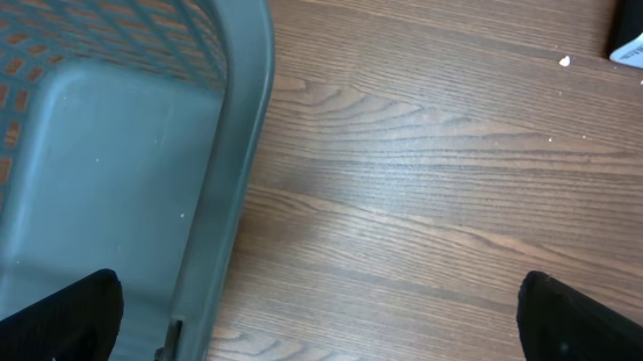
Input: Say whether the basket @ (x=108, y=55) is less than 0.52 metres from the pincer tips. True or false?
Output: True.
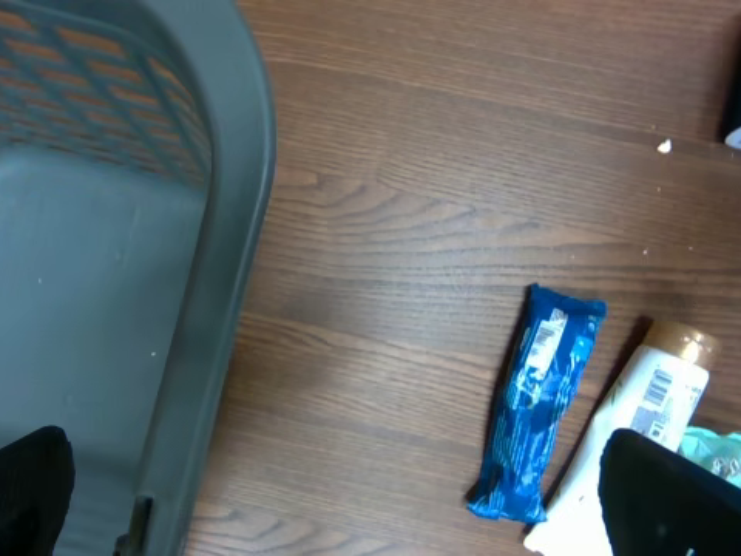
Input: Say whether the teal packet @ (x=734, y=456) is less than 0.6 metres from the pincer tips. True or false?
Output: True.
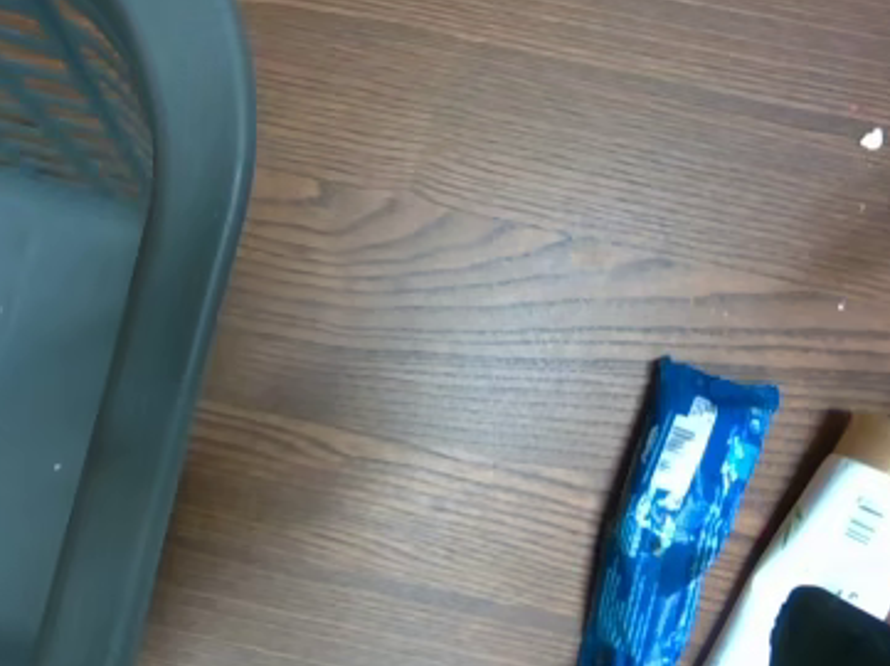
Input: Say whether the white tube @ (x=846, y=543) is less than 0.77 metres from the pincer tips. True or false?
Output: True.
